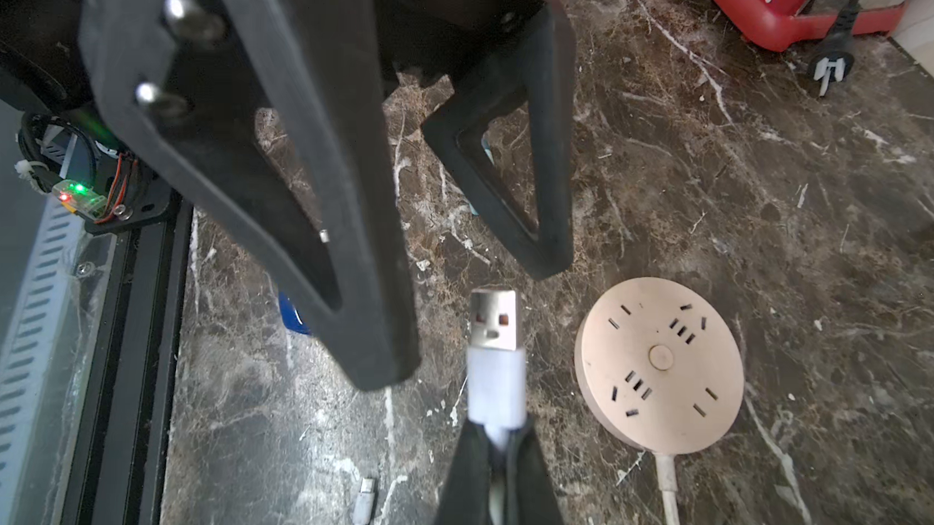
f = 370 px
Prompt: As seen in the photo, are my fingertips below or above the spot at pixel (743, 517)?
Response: Above.

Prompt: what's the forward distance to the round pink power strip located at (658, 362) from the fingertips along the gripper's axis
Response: Approximately 4.5 inches.

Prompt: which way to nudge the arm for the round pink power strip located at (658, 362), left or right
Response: Right!

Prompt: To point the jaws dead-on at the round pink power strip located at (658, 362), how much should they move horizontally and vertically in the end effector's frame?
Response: Right: 4.0 inches; down: 3.7 inches.

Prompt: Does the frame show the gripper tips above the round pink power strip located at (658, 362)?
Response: No.

